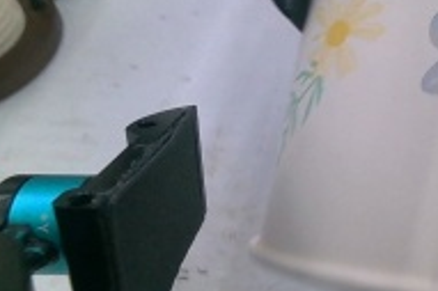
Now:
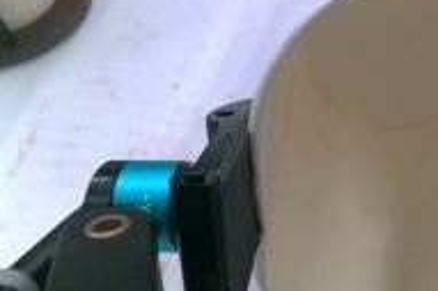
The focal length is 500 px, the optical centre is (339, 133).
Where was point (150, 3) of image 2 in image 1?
[126, 34]
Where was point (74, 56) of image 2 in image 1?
[43, 97]
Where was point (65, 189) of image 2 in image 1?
hidden
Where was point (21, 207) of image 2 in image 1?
out of view
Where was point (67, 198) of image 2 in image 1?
hidden
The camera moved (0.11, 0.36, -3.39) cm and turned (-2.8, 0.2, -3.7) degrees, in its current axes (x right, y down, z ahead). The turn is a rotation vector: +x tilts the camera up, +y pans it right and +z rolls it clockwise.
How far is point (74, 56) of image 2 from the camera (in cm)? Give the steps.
Same point in image 1: (43, 97)
Lens distortion: small
Corrected for the turn = (43, 97) rotated by (2.8, -0.2, 3.7) degrees = (43, 53)
Disparity in x = 43 - 74 = -31 px
Pixels from centre = 43 - 339 = -296 px
Depth = (focal length * move right - pixels from centre * move ahead) / disparity = (500 * 0.11 - (-296) * (-3.39)) / (-31) = (55 - 1003.44) / (-31) = -948.44 / (-31) = 30.6 cm
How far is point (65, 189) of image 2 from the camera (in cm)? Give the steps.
Same point in image 1: hidden, so can't triangulate
Depth: about 25.1 cm
